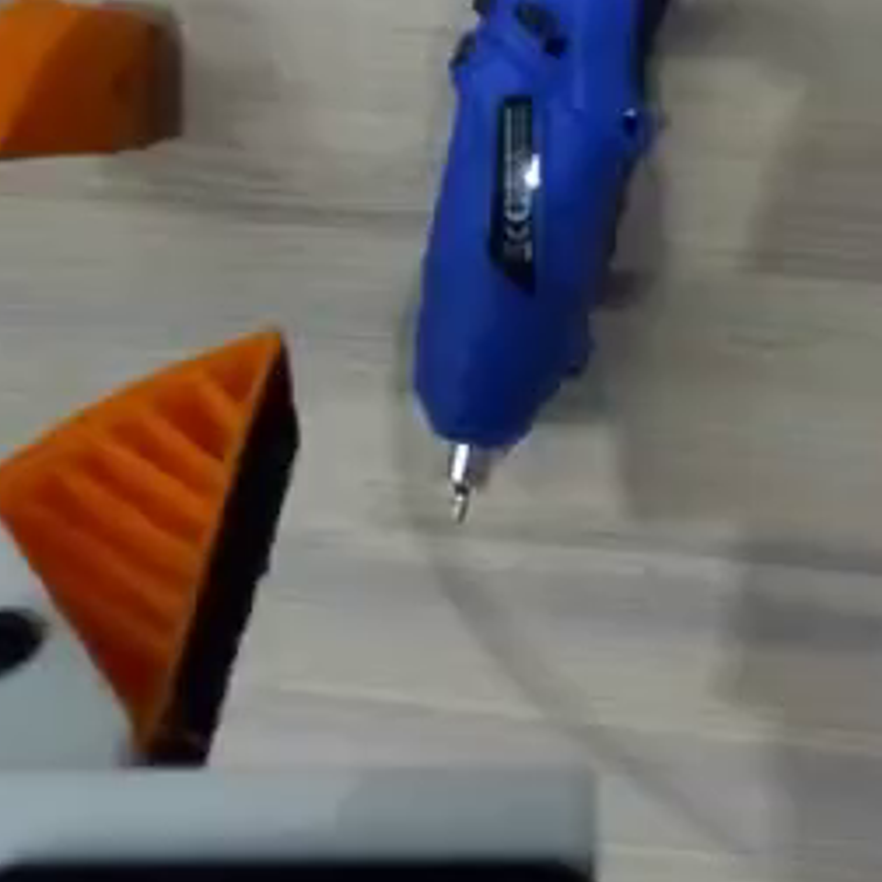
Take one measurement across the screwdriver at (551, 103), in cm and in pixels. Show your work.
Physical size ≈ 5.4 cm
Edges: (452, 87), (652, 121)
Apparent size = √((652 − 452)² + (121 − 87)²) = 203 px
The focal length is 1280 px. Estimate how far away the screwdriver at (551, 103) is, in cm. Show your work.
Depth = focal length × physical size / apparent size = 1280 × 5.4 / 203 = 34.0 cm
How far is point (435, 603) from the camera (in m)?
0.39
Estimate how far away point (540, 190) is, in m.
0.33
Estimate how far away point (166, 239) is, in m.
0.38
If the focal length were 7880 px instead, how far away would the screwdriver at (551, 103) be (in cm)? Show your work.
Depth = focal length × physical size / apparent size = 7880 × 5.4 / 203 = 209.6 cm
